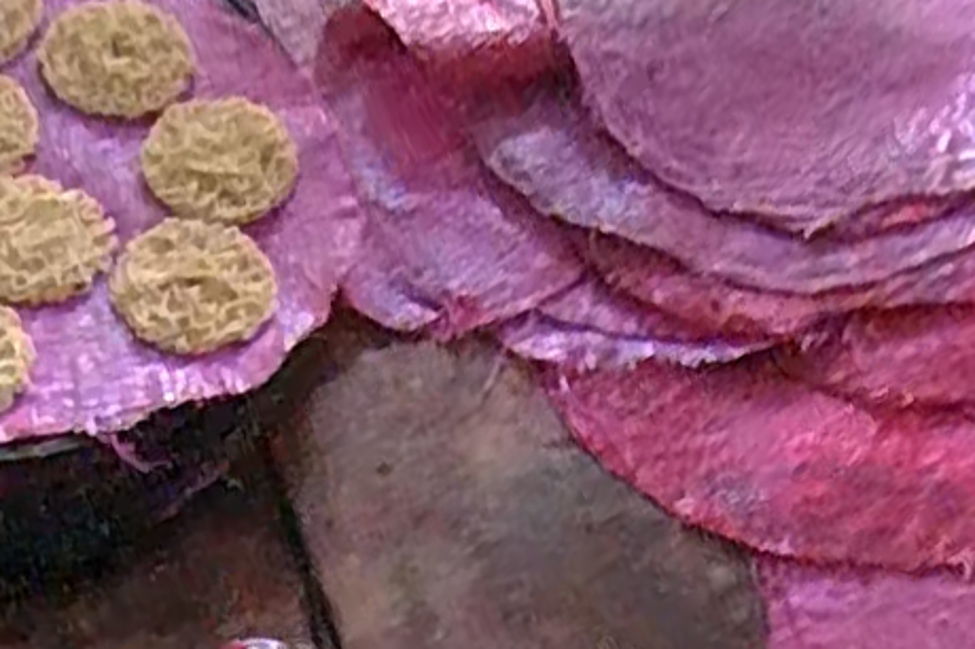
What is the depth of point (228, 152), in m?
0.641
